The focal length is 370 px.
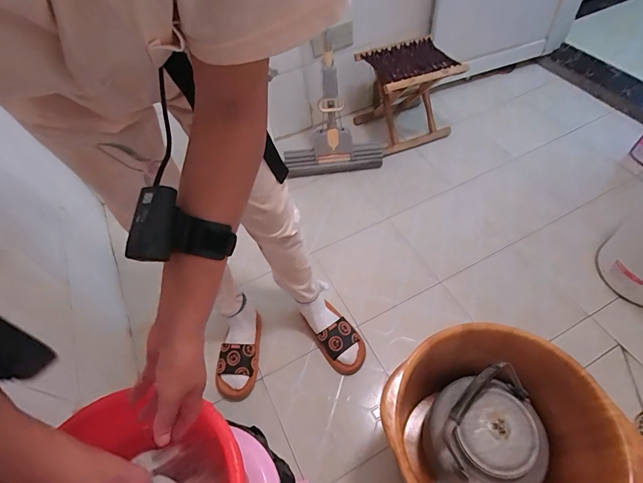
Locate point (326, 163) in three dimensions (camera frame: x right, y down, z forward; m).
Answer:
(0.023, -0.285, 1.337)

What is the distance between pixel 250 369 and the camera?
946 mm

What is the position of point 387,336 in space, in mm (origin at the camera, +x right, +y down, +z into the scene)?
(194, 276, 1057)

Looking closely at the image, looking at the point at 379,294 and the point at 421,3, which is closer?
the point at 379,294

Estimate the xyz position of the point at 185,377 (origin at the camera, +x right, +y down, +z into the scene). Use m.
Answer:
(-0.129, 0.131, 0.355)

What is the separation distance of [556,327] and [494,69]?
1.06 m

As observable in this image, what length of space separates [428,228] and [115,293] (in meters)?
0.99

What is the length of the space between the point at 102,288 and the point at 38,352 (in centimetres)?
75.8

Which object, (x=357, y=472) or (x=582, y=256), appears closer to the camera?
(x=357, y=472)

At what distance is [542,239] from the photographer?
1.17 metres

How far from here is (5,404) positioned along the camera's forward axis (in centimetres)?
31.1

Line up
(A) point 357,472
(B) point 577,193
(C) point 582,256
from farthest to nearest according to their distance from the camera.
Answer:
(B) point 577,193, (C) point 582,256, (A) point 357,472

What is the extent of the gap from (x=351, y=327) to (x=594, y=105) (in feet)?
3.72

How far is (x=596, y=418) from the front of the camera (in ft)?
1.94

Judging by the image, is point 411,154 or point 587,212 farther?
point 411,154

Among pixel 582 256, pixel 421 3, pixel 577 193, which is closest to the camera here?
pixel 582 256

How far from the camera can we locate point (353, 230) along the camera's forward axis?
50.38 inches

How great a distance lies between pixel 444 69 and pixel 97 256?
3.937 ft

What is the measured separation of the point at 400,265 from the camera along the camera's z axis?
116.0 cm

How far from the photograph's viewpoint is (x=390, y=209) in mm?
1278

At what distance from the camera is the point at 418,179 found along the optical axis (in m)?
1.32

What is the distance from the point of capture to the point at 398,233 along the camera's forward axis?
1.22 metres

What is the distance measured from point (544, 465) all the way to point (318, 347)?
56.2 centimetres
